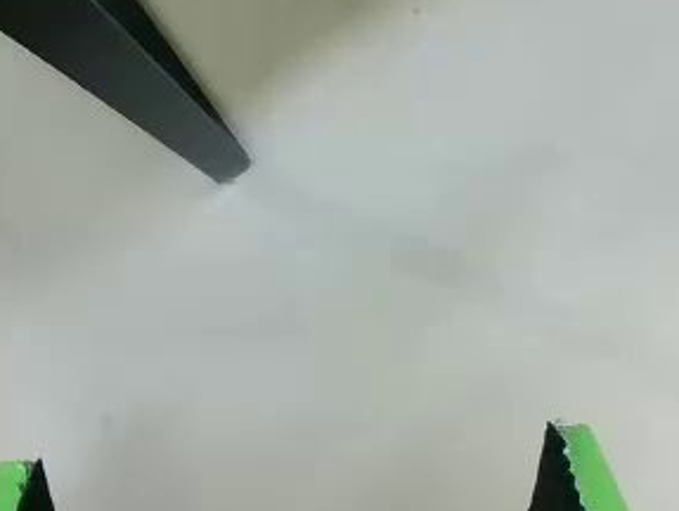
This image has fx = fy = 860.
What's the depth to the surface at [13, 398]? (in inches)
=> 9.5 inches.
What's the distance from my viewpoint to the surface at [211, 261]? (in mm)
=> 242 millimeters.
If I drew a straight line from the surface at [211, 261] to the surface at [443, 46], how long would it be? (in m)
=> 0.091 meters.
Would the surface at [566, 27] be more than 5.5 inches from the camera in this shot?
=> Yes.
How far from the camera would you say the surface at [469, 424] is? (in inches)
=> 9.3 inches.
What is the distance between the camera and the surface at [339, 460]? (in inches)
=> 9.4 inches.
